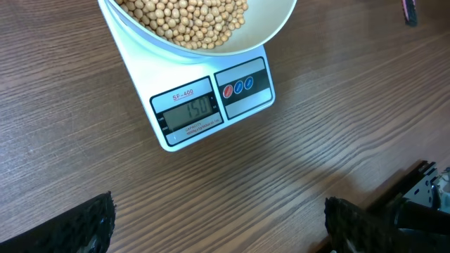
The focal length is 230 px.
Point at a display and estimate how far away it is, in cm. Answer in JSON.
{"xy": [183, 115], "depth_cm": 23.9}
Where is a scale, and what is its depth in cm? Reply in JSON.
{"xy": [202, 92], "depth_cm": 24.3}
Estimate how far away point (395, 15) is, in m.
0.403
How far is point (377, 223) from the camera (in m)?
0.071
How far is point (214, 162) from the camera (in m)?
0.276
